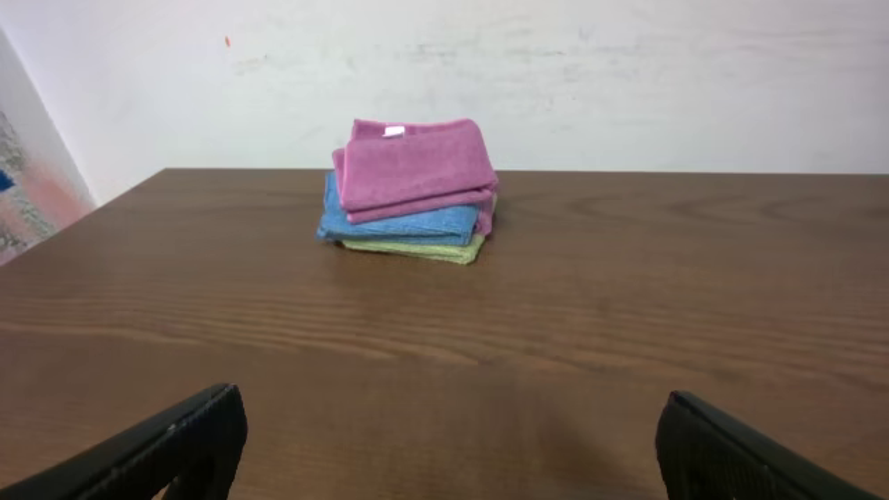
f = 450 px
For the fingertips to be even with the cloth located at (439, 227), the arm must advance 307 mm.
For the fingers to line up with the cloth located at (439, 227), the hand should shift 7 mm left.
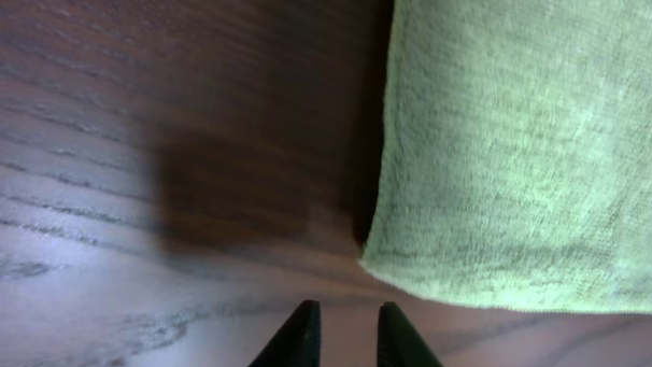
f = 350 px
For the fingertips to be even with the cloth located at (532, 220), the arm must advance 62 mm.
For the fingers to line up with the cloth located at (532, 220), the hand should shift 82 mm right.
